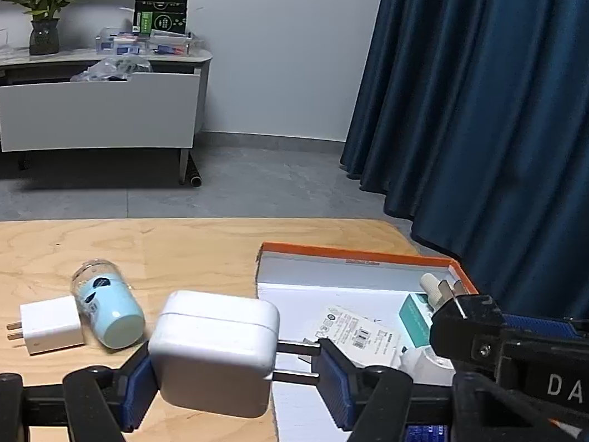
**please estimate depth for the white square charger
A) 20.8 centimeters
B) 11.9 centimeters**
B

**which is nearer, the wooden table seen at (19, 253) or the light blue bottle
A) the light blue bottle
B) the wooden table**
A

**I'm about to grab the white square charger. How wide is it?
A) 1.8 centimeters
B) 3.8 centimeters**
B

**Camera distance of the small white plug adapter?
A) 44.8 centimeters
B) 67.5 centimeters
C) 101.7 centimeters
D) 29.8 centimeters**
D

